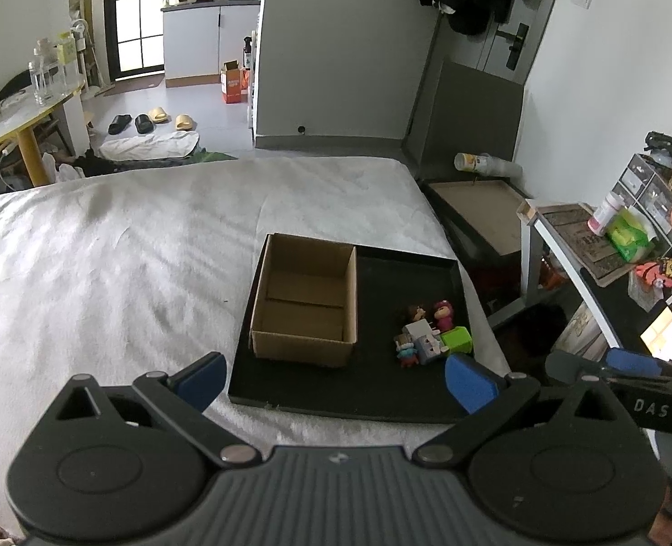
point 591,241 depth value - 50.6 centimeters
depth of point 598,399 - 6.8 centimeters
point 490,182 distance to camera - 103.3 centimeters
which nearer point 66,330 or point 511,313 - point 66,330
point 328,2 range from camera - 119.7 centimeters
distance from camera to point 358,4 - 122.7 centimeters
